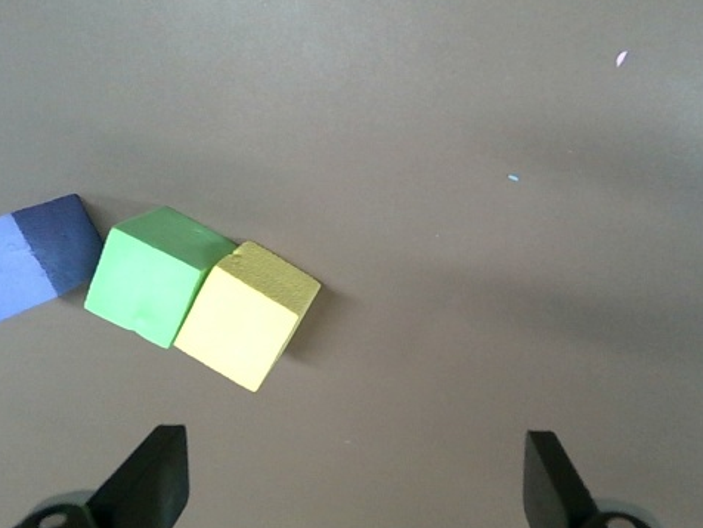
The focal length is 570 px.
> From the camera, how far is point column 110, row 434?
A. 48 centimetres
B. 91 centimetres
A.
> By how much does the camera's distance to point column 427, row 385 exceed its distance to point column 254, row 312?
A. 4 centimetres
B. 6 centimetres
B.
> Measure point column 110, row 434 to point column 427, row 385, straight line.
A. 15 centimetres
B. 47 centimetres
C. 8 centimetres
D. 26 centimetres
D.
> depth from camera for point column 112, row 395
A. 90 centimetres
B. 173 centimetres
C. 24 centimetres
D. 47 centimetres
D.
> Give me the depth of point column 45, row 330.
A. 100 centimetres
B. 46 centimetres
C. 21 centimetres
B.
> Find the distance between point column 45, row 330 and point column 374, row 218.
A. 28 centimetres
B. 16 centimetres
A.
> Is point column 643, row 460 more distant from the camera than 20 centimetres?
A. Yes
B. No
A.
